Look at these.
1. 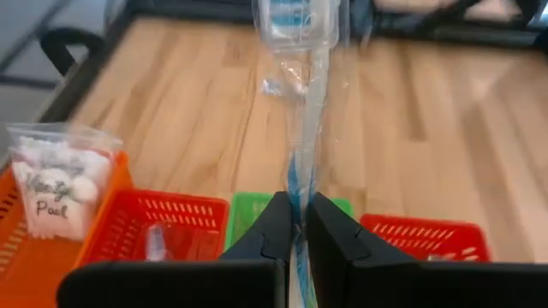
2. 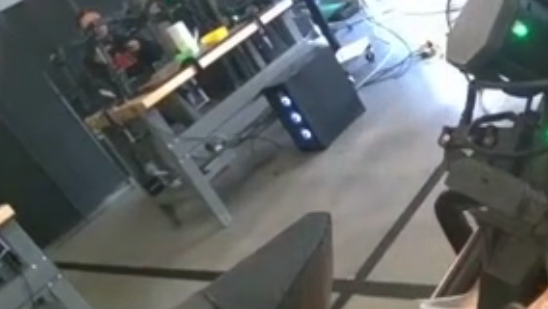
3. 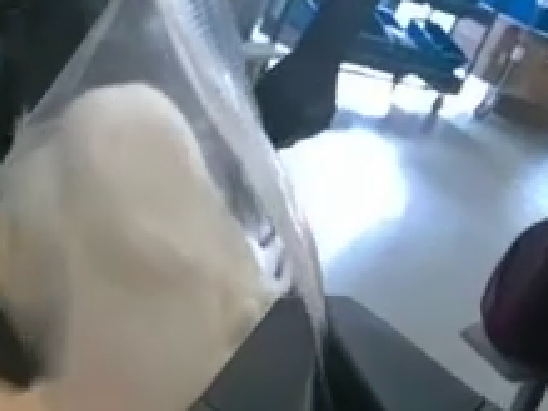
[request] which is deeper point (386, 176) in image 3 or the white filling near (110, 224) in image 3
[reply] Point (386, 176) in image 3.
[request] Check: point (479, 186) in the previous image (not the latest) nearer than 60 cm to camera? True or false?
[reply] True.
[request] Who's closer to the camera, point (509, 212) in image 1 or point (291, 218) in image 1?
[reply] Point (291, 218) in image 1.
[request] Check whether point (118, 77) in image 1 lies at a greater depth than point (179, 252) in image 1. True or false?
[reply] True.
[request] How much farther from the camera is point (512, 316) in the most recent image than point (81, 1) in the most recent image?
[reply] 68.8 cm.
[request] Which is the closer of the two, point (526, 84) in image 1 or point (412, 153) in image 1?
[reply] Point (412, 153) in image 1.
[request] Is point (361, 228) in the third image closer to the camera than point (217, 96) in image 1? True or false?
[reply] False.
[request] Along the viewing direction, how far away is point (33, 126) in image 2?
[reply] 479.5 cm.
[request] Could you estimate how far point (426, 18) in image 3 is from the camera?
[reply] 495.1 cm.
